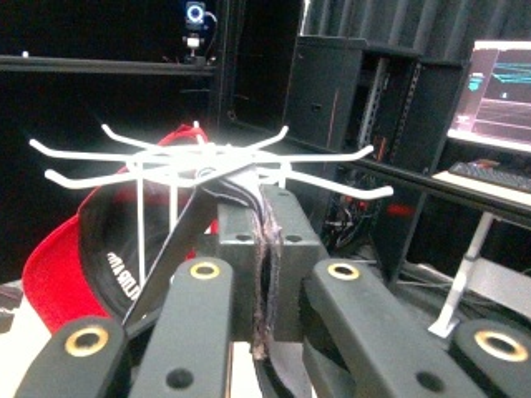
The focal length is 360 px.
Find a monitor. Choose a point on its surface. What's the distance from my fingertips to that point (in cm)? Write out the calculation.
Where the fingertips would meet: at (245, 219), depth ≈ 11.2 cm
Monitor: at (511, 115), depth ≈ 125.4 cm
Forward = object depth - fingertip depth = 125.4 - 11.2 = 114.2 cm
Right of the fingertips ≈ 102.6 cm
Down from the fingertips ≈ -29.9 cm
Total distance = √(forward² + right² + down²) = √(114.2² + 102.6² + (-29.9)²) = 156.4 cm
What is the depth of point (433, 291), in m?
1.86
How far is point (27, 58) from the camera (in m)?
1.07
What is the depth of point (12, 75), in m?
1.16
